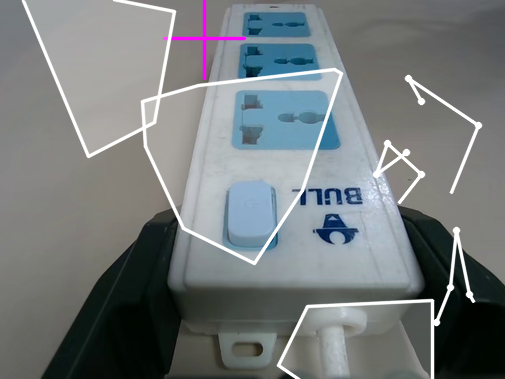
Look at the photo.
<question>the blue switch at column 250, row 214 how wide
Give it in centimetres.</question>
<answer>1.1 centimetres</answer>
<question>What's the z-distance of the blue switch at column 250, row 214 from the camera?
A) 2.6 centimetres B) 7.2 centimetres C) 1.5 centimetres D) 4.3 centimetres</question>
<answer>B</answer>
